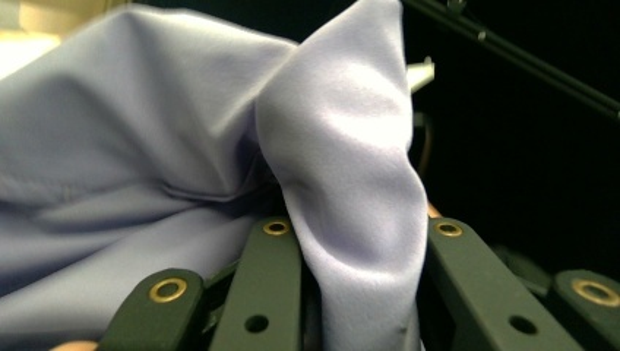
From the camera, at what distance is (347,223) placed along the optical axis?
66 mm

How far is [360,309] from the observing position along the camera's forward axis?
6.1 cm

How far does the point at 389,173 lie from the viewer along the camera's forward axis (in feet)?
0.221

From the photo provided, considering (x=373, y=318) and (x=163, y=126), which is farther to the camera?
(x=163, y=126)

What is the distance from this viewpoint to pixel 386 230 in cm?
6.6

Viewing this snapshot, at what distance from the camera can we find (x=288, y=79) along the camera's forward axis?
2.88 inches

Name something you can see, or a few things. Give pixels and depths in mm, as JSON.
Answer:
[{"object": "cloth", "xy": [351, 168], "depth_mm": 67}]

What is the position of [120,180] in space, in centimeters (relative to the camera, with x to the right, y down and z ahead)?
(-6.3, 0.2, 10.4)

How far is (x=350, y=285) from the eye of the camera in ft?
0.200

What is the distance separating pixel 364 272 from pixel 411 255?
1.0cm

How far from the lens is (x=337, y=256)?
6.7cm

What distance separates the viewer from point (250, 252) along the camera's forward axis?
0.067 metres

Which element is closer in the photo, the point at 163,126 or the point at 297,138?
the point at 297,138

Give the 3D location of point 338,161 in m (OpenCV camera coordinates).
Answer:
(0.006, -0.003, 0.067)

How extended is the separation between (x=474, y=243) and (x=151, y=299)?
66mm

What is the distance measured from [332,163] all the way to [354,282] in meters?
0.025

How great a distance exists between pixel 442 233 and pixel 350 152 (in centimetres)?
2.9
